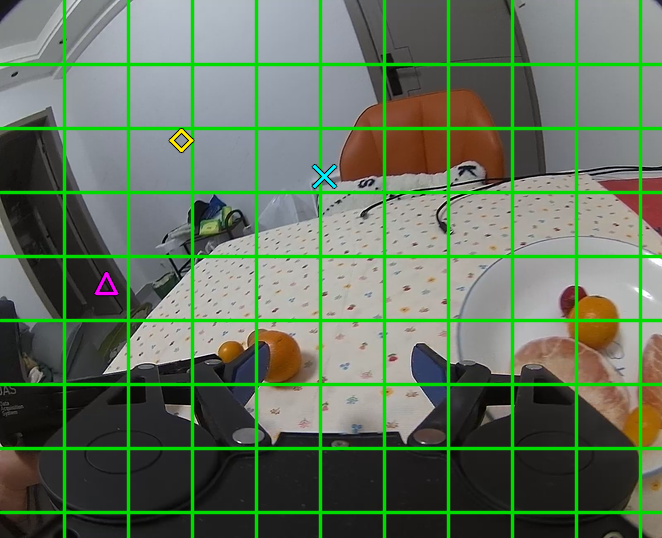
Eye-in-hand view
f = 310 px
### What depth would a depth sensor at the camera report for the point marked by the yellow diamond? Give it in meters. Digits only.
1.69

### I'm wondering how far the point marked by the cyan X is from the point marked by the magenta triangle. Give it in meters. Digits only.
2.21

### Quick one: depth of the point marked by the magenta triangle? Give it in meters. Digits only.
2.24

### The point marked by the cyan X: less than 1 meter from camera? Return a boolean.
False

